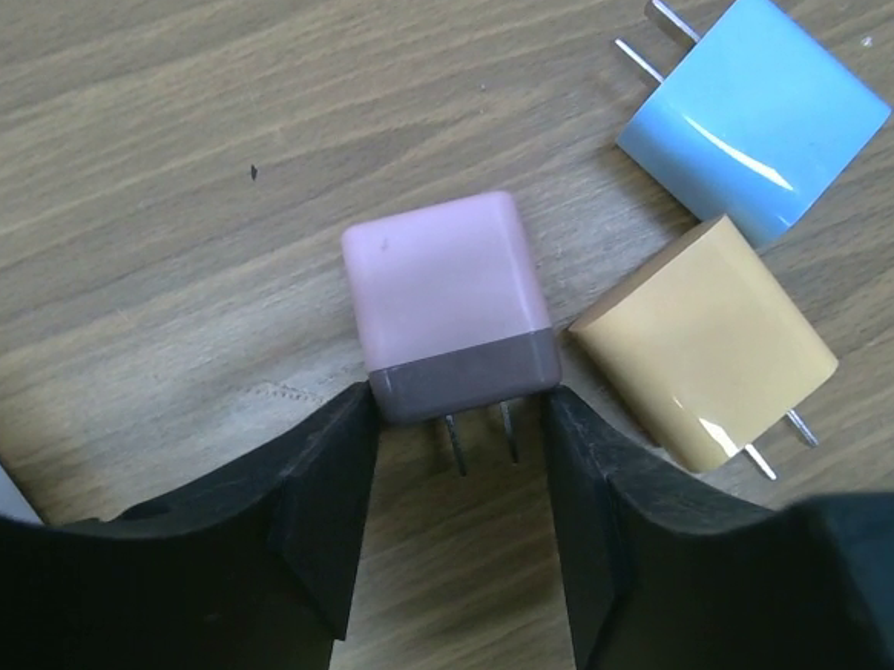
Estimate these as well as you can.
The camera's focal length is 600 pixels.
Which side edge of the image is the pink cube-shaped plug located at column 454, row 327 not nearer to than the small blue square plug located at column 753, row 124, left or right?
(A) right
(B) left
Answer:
A
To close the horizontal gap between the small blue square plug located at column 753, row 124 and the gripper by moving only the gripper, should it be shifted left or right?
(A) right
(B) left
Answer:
A
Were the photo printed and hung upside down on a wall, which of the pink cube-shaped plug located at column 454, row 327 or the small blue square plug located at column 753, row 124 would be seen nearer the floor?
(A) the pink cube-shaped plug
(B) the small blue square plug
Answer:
B
